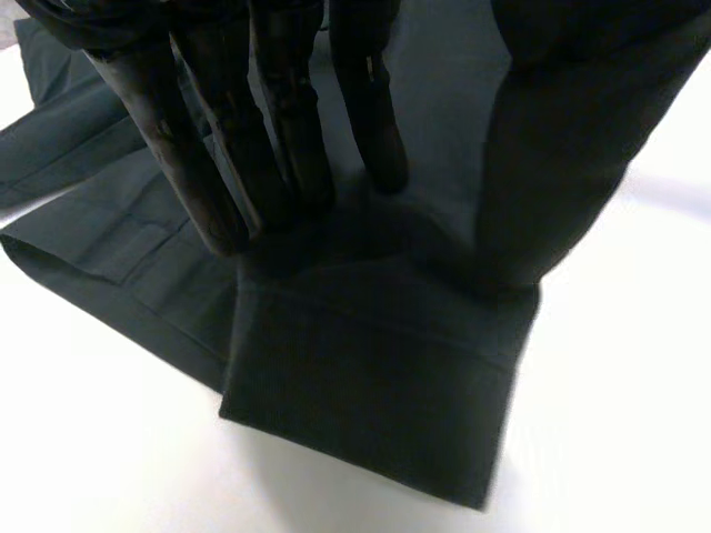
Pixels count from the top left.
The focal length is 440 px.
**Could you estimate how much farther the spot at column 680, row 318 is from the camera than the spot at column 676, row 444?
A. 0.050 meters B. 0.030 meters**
B.

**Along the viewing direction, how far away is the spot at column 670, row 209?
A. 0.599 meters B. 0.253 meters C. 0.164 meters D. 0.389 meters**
B.

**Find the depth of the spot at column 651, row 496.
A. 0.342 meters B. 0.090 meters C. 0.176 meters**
C.

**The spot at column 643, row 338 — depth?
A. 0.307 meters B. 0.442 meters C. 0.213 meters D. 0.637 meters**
C.

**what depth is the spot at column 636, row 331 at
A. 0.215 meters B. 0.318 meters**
A.

